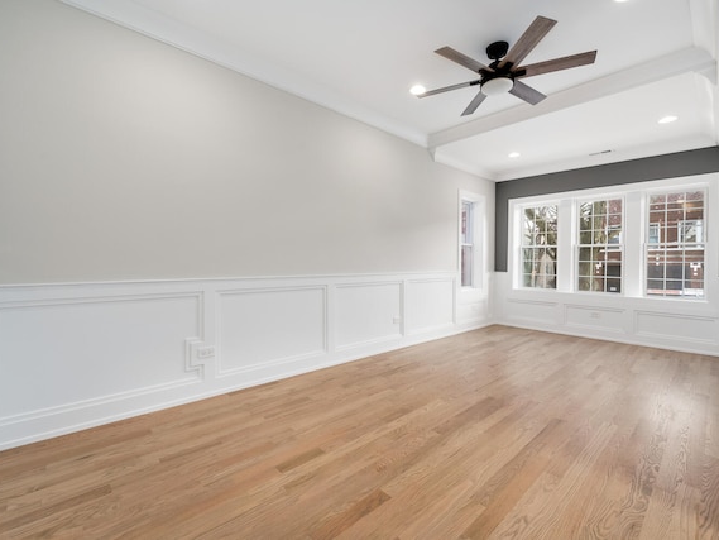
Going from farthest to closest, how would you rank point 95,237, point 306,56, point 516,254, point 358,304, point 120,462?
point 516,254 > point 358,304 > point 306,56 > point 95,237 > point 120,462

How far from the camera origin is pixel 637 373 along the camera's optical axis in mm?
3509

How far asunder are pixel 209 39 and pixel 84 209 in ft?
5.60

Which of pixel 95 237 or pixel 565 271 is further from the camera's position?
pixel 565 271

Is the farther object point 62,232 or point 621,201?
point 621,201

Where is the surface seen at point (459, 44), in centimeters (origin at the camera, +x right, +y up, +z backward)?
(85, 190, -278)

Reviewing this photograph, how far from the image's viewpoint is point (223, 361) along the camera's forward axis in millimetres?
2977

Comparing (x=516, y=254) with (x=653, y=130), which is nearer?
(x=653, y=130)

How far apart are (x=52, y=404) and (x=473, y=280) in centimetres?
575

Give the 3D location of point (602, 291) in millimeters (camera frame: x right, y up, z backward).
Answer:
(3934, -350, -5256)

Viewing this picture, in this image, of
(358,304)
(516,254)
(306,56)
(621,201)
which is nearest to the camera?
(306,56)

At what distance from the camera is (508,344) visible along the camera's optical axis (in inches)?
186

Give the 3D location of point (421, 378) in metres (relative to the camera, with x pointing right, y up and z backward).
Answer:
(0.63, -1.11, -3.34)

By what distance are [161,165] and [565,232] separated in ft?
19.3

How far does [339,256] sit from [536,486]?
8.94ft

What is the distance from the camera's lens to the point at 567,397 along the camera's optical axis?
287 cm

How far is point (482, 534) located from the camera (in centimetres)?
143

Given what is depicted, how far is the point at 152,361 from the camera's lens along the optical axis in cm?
263

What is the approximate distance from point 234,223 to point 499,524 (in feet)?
9.26

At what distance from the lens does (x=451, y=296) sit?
17.7 ft

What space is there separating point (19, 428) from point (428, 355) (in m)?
3.63

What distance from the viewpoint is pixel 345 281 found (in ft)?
12.7

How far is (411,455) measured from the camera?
2.01m
